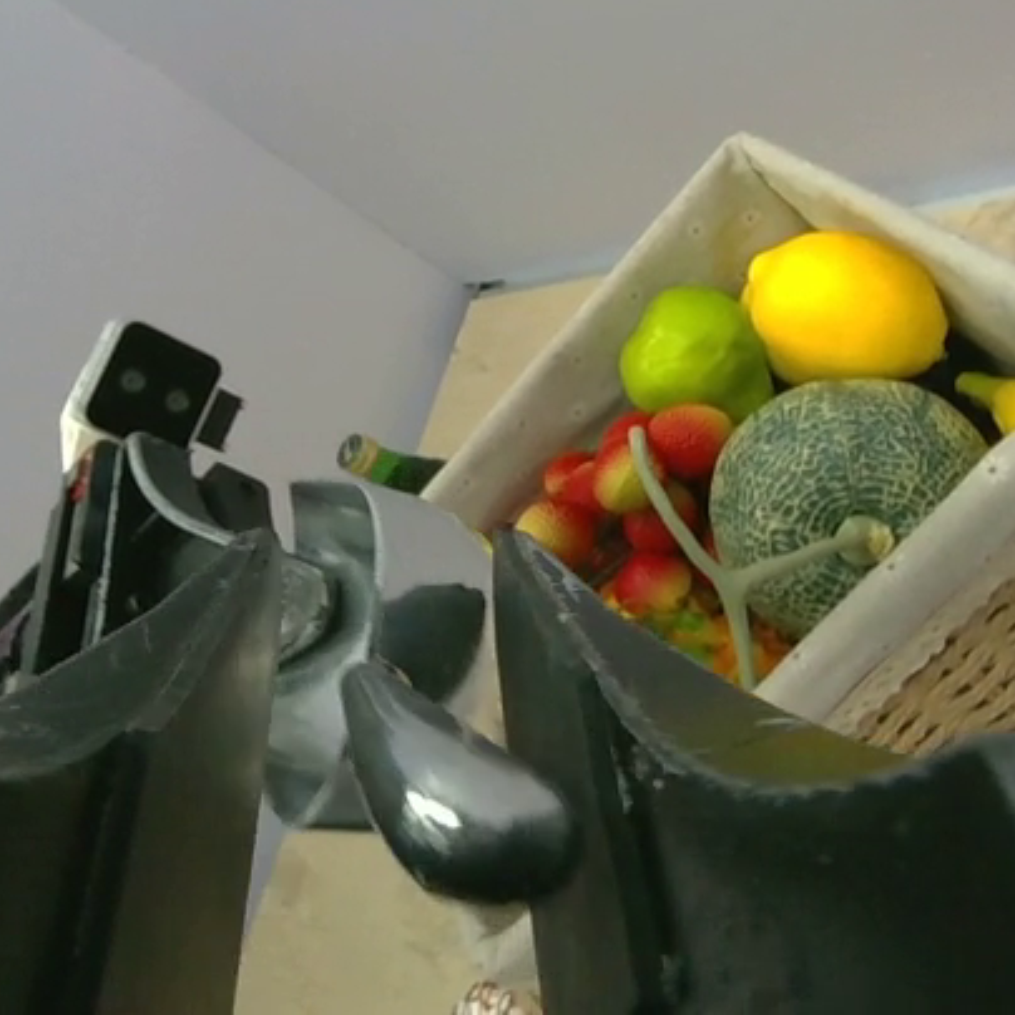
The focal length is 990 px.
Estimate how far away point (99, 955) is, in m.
0.071
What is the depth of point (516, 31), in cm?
64.2
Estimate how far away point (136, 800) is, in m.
0.079
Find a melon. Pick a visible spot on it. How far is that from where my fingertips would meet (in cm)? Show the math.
Where the fingertips would meet: at (382, 546), depth ≈ 14.9 cm
Melon: at (855, 450), depth ≈ 39.4 cm
Forward = object depth - fingertip depth = 39.4 - 14.9 = 24.5 cm
Right of the fingertips ≈ 18.7 cm
Down from the fingertips ≈ -0.9 cm
Distance = sqrt(forward^2 + right^2 + down^2) = sqrt(24.5^2 + 18.7^2 + (-0.9)^2) = 30.8 cm
